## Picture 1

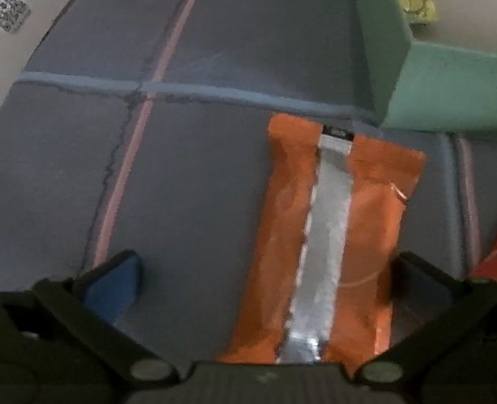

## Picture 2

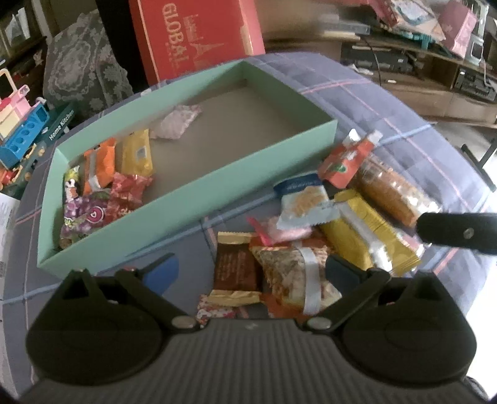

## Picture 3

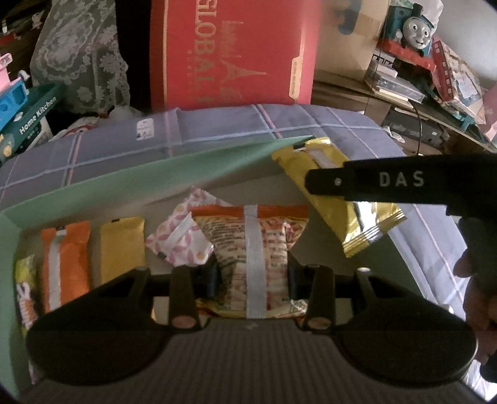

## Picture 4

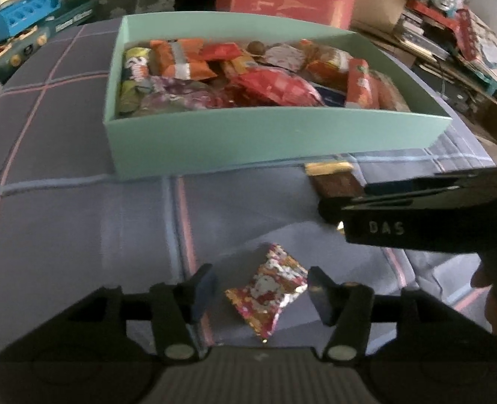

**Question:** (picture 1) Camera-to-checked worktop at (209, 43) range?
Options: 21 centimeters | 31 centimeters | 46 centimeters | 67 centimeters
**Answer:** 21 centimeters

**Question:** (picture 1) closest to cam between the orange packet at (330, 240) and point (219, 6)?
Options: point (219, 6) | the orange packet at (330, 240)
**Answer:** the orange packet at (330, 240)

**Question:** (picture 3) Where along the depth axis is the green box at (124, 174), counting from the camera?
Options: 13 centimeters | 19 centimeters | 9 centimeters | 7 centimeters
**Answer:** 19 centimeters

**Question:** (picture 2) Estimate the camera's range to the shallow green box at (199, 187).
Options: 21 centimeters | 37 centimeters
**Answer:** 21 centimeters

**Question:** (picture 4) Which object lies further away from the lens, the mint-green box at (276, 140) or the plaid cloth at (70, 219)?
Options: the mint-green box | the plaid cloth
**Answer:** the mint-green box

